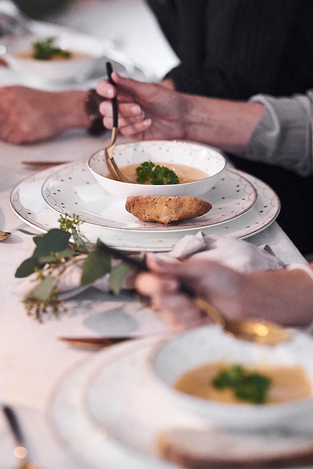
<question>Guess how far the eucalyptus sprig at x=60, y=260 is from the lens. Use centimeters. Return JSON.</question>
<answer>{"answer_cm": 82.5}</answer>
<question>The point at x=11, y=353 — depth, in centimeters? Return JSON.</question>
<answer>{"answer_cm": 74.7}</answer>
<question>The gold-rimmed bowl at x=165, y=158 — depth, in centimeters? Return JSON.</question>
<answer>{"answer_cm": 111.5}</answer>
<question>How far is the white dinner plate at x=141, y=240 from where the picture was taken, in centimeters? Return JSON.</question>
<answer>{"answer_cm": 89.4}</answer>
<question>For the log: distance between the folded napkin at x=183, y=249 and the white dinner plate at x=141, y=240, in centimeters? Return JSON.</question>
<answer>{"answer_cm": 7.1}</answer>
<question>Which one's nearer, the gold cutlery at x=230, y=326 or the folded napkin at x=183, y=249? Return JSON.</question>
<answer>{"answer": "gold cutlery"}</answer>
